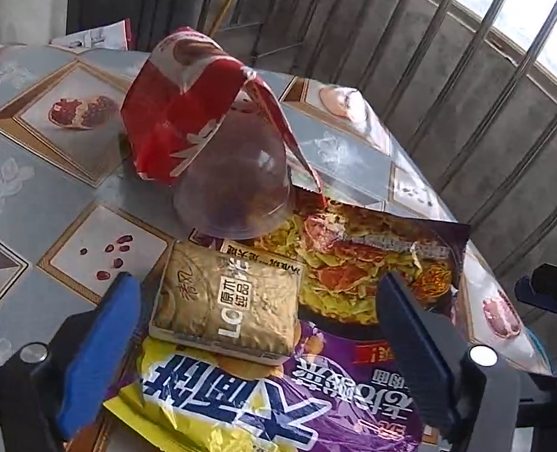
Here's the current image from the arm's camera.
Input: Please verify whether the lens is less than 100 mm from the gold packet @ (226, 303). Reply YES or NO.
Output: NO
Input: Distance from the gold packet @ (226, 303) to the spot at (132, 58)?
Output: It comes to 311 mm.
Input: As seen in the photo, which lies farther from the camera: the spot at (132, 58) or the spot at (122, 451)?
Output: The spot at (132, 58) is the farther one.
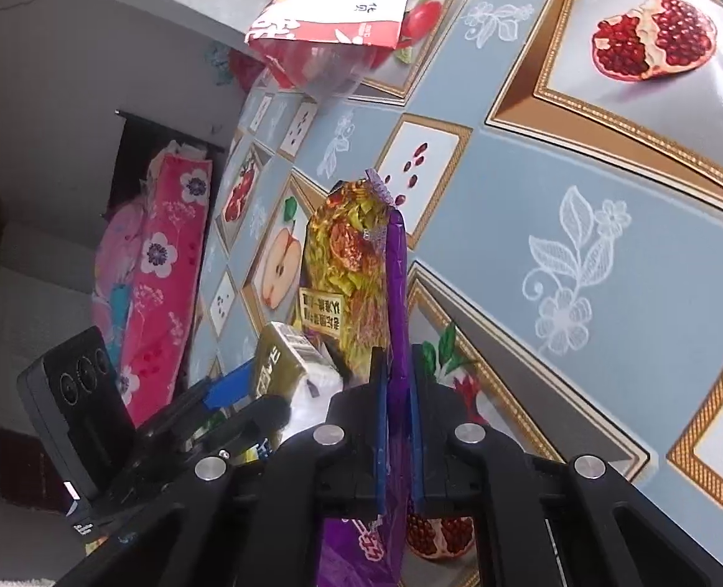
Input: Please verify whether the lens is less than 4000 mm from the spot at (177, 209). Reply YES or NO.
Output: YES
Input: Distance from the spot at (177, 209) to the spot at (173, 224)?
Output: It comes to 104 mm.
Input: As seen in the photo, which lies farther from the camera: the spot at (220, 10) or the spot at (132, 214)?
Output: The spot at (132, 214) is the farther one.
